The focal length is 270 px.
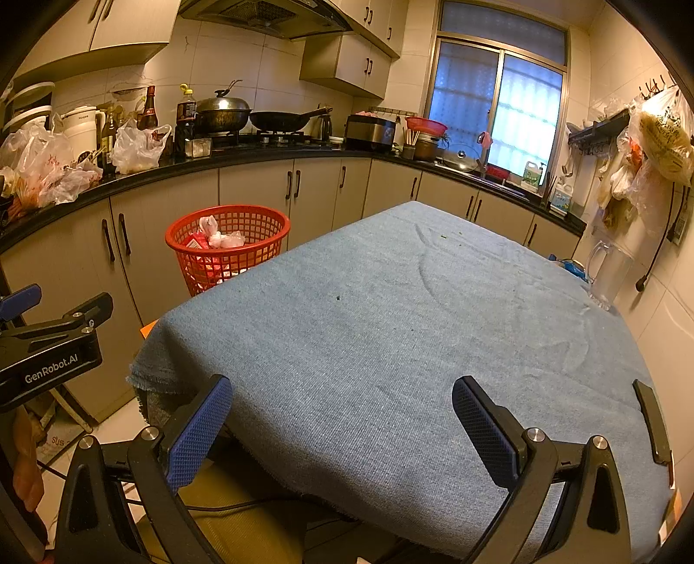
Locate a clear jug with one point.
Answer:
(607, 277)

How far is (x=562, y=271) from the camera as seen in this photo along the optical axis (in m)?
0.530

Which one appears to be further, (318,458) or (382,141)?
(382,141)

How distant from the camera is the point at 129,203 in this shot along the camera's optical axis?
0.535 metres

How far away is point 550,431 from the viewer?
159mm

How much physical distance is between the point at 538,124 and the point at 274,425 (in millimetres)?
2482

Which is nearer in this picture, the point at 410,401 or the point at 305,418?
the point at 305,418

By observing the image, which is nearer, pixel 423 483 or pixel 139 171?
pixel 423 483

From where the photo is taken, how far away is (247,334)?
0.691 feet

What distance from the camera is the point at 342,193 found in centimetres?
150.3

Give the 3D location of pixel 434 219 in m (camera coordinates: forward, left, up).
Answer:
(0.600, -0.226, 0.196)

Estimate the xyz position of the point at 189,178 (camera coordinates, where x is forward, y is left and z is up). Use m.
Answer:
(0.679, 0.482, 0.385)

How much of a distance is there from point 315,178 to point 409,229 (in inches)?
35.54

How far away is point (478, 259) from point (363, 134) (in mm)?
1485

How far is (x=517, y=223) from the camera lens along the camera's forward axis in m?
1.275

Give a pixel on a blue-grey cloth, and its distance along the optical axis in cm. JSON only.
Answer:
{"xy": [412, 326], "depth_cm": 25.7}

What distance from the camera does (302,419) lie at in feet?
0.517

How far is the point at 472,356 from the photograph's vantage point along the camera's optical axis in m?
0.232

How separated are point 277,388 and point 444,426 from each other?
122 mm
